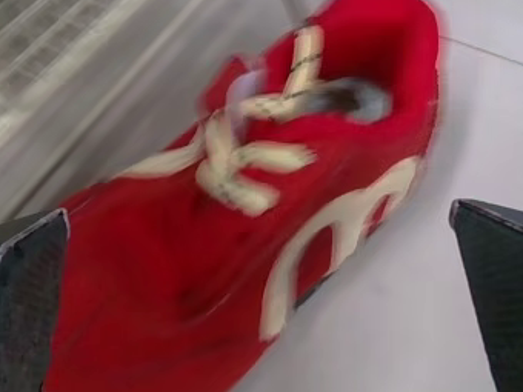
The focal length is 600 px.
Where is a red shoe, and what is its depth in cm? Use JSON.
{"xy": [197, 249], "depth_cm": 13.9}
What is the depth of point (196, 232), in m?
0.140
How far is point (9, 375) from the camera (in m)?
0.074
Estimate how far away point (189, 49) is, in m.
0.226
